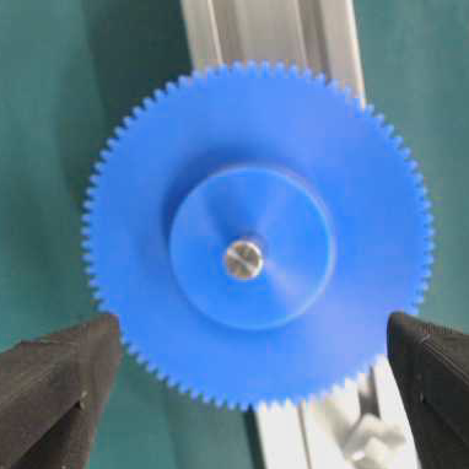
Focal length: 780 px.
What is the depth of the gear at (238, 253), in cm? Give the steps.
Real size ≈ 12.2 cm
Endpoints: (147, 366), (359, 105)
Apparent size = √((359 − 147)² + (366 − 105)²) = 336 px
Distance from the camera = focal length × real size / apparent size = 780 × 12.2 / 336 = 28.3 cm
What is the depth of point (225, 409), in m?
0.347
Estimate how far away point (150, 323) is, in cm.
28.7
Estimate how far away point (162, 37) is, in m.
0.316
